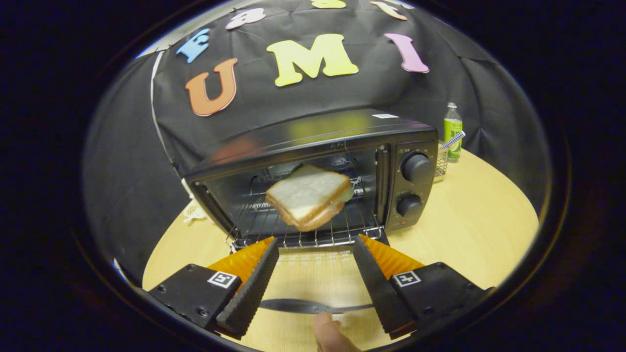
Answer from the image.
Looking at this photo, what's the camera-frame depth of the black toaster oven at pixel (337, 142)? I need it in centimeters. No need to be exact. 14 centimeters
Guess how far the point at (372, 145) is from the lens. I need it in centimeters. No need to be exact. 14 centimeters
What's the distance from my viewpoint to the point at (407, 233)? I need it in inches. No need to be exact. 9 inches
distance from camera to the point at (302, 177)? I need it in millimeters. 247 millimeters
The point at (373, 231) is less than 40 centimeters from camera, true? Yes
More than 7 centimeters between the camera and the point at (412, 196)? Yes
